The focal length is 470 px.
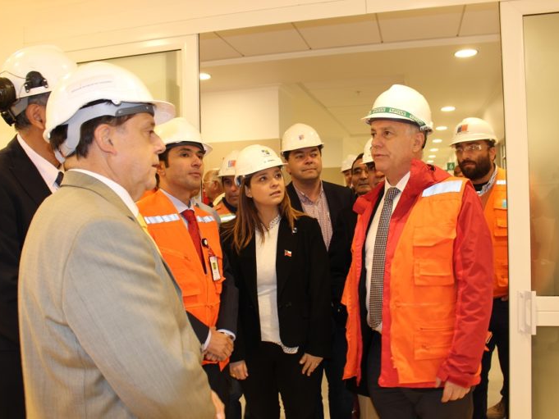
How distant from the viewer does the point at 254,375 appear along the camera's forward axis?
245cm

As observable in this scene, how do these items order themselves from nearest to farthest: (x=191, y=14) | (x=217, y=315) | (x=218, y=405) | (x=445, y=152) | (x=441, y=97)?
1. (x=218, y=405)
2. (x=217, y=315)
3. (x=191, y=14)
4. (x=441, y=97)
5. (x=445, y=152)

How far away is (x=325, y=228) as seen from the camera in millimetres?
3141

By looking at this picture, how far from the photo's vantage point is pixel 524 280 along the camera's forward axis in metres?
2.16

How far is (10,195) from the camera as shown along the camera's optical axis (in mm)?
1545

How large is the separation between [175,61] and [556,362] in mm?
2589

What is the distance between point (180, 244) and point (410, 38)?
338cm

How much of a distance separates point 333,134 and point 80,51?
341 inches

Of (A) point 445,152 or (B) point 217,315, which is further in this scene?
(A) point 445,152

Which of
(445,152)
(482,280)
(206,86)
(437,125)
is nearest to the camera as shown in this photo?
(482,280)

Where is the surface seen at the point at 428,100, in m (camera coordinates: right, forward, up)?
(2.30, 7.14, 1.69)

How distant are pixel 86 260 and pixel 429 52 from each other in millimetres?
4525

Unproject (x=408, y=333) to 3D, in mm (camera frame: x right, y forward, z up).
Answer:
(506, 1814, -487)

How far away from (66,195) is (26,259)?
166 millimetres

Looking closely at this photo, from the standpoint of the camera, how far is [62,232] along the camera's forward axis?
3.22ft

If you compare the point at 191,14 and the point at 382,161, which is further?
the point at 191,14

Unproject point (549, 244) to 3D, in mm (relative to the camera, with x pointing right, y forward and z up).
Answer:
(1294, 2196, -169)

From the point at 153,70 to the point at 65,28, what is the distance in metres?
0.65

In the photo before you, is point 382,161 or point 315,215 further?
point 315,215

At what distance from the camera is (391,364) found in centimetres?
186

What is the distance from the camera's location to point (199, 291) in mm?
2035

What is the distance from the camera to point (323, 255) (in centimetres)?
249

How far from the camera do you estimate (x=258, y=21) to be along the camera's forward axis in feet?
8.37
